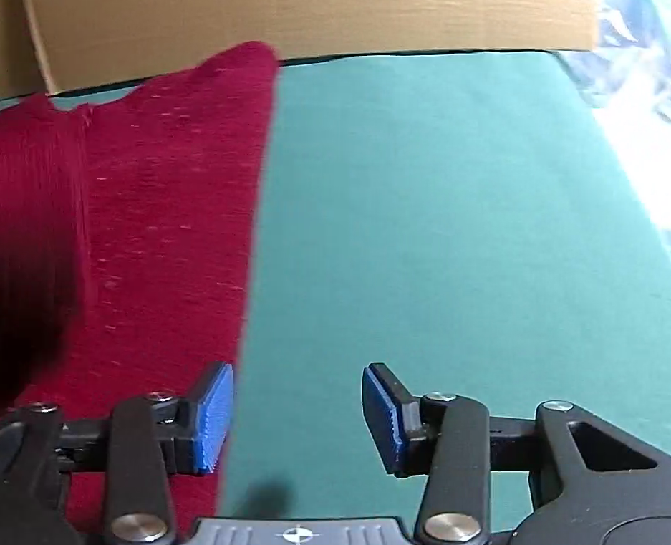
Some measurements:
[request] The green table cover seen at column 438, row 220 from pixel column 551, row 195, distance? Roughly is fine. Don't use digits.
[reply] eight centimetres
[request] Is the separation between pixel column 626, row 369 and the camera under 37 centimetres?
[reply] yes
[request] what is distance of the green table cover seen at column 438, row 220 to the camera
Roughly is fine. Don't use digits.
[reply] twenty-nine centimetres
